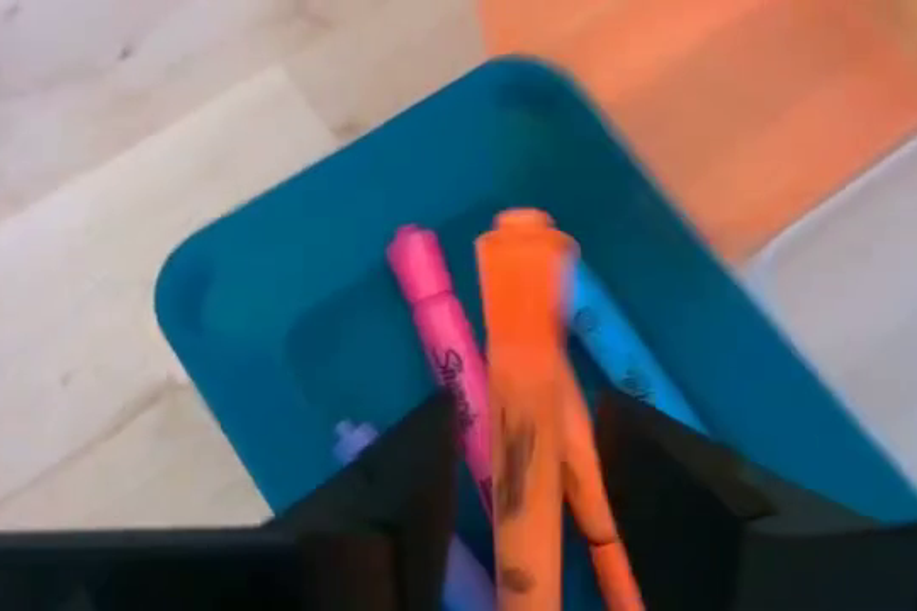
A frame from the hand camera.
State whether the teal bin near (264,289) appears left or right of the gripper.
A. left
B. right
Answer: A
